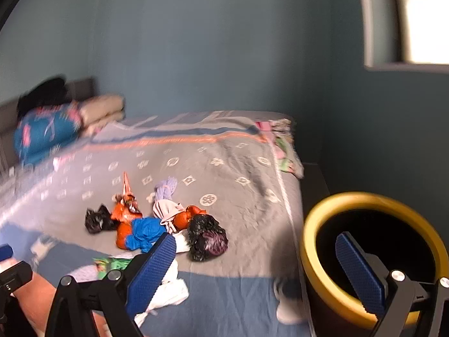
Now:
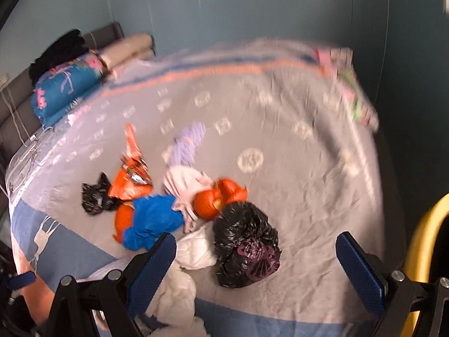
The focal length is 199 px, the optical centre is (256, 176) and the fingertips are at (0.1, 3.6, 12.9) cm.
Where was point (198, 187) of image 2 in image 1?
[176, 211]
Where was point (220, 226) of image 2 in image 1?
[192, 223]
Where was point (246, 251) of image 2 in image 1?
[207, 235]
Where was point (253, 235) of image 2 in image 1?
[211, 229]
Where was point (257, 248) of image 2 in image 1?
[214, 234]
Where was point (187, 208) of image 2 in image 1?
[169, 224]
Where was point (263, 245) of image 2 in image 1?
[217, 233]
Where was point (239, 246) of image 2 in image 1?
[203, 233]
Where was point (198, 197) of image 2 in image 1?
[177, 217]
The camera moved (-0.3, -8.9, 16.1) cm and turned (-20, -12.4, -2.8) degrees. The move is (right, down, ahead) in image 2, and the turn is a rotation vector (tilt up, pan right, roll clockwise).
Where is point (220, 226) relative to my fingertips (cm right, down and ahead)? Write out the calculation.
Match in image 1: (192, 223)
Lens distortion: small
Corrected for the turn = (192, 223) rotated by (20, 12.4, 2.8) degrees = (238, 150)
Parallax in y = 150 - 226 = -76 px
Pixels from centre = 150 - 176 = -26 px
Depth = (focal length * move down - pixels from centre * move ahead) / parallax = (199 * (-8.9) - (-26) * 16.1) / (-76) = (-1771.1 - (-418.6)) / (-76) = -1352.5 / (-76) = 17.8 cm
Right of the camera: about -3.3 cm
Down from the camera: about 4.6 cm
From the fingertips = (right, down, depth) - fingertips = (-3.3, 4.6, 17.8) - (0.1, 3.6, 12.9) = (-3.4, 1.0, 4.9) cm
Between the fingers? no
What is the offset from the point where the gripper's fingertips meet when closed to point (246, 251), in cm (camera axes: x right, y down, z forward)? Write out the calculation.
Match in image 1: (207, 235)
Lens distortion: small
Corrected for the turn = (207, 235) rotated by (20, 12.4, 2.8) degrees = (251, 162)
Parallax in y = 162 - 251 = -89 px
Pixels from centre = 162 - 176 = -14 px
Depth = (focal length * move down - pixels from centre * move ahead) / parallax = (199 * (-8.9) - (-14) * 16.1) / (-89) = (-1771.1 - (-225.4)) / (-89) = -1545.7 / (-89) = 17.4 cm
Right of the camera: about -0.9 cm
Down from the camera: about 6.8 cm
From the fingertips = (right, down, depth) - fingertips = (-0.9, 6.8, 17.4) - (0.1, 3.6, 12.9) = (-1.0, 3.2, 4.5) cm
Between the fingers? no
